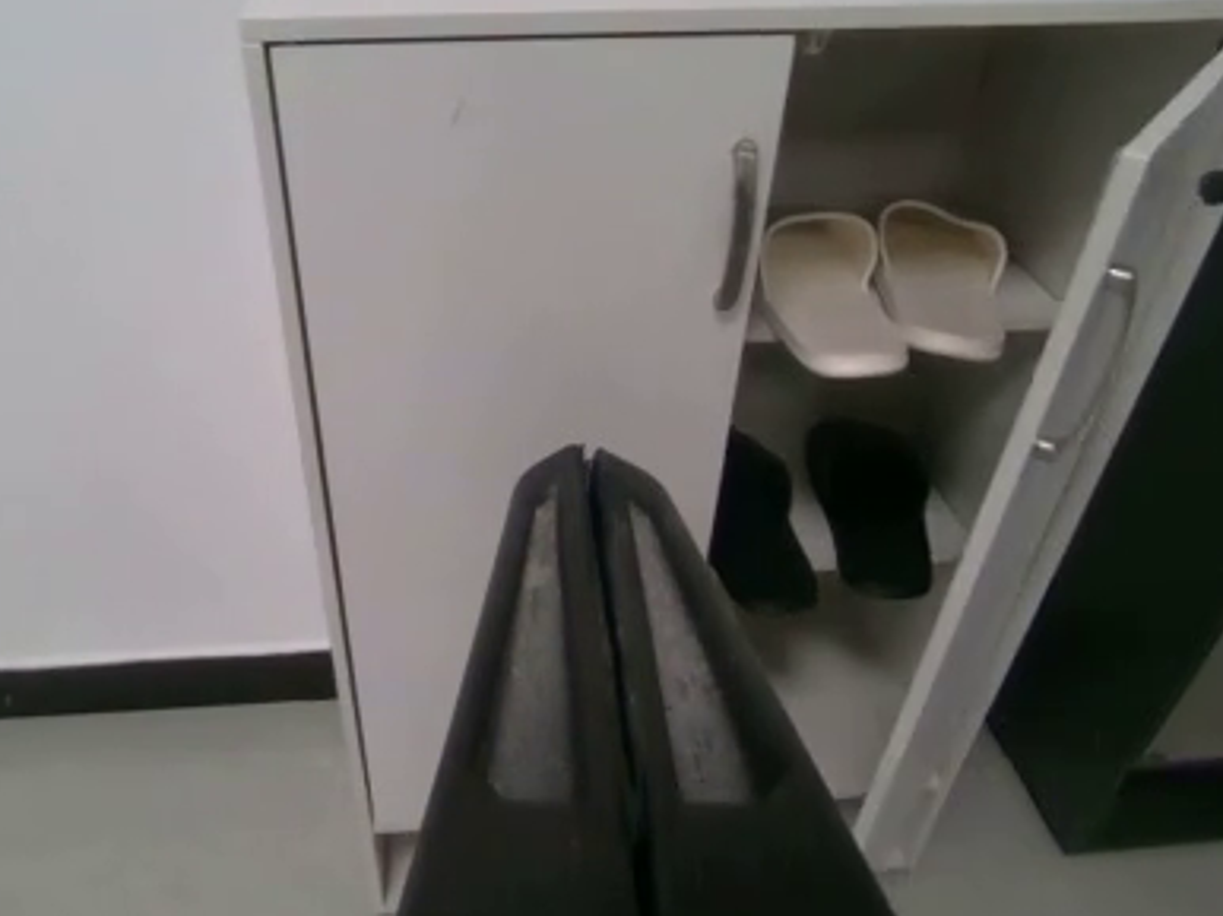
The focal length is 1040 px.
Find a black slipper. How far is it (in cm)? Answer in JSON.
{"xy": [869, 480], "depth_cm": 81.5}
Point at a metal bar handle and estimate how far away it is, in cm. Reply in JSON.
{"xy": [742, 150], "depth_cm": 48.7}
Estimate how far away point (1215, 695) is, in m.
0.818
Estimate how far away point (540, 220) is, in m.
0.499
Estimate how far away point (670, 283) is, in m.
0.530
